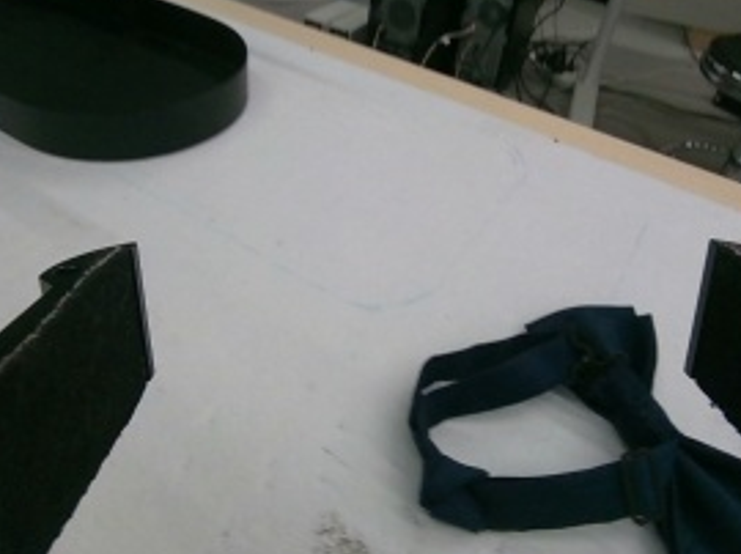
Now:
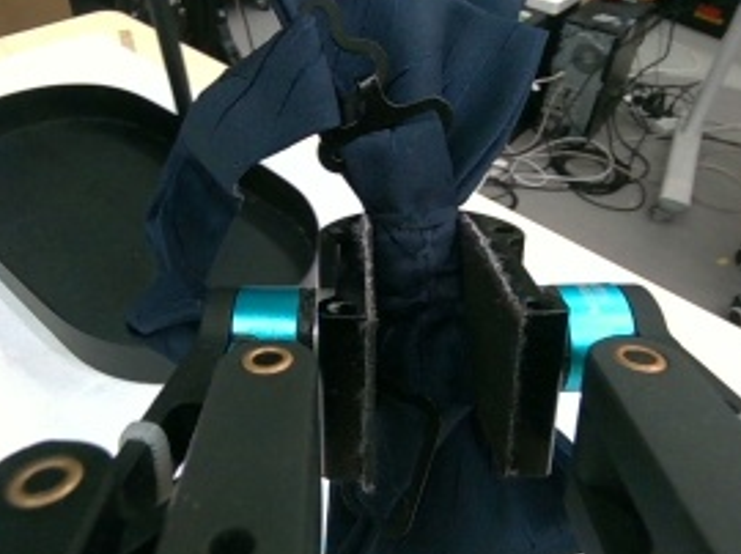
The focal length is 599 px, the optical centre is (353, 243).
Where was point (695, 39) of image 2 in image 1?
[590, 6]
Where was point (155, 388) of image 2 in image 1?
[113, 165]
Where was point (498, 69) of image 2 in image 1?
moved
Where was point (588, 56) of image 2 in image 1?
[493, 12]
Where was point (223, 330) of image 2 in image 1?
on the gripper
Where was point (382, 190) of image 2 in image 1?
moved
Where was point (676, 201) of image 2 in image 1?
hidden
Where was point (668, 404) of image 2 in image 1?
on the gripper
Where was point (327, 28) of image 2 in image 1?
out of view
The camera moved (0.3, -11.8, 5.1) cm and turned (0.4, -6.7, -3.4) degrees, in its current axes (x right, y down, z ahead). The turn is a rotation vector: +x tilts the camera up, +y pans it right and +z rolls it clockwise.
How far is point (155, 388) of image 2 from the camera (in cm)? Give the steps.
Match in image 1: (113, 165)
Lens distortion: small
Without the rotation = (113, 165) rotated by (-0.4, 6.7, 3.4) degrees = (196, 161)
Disparity in y = 161 - 388 = -227 px
Pixels from centre = 161 - 243 = -82 px
Depth = (focal length * move down - pixels from centre * move ahead) / disparity = (599 * (-11.8) - (-82) * 5.1) / (-227) = (-7068.2 - (-418.2)) / (-227) = -6650 / (-227) = 29.3 cm
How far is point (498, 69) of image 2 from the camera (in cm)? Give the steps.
Match in image 1: it moved, so can't triangulate
Depth by eye ~ 11.2 cm
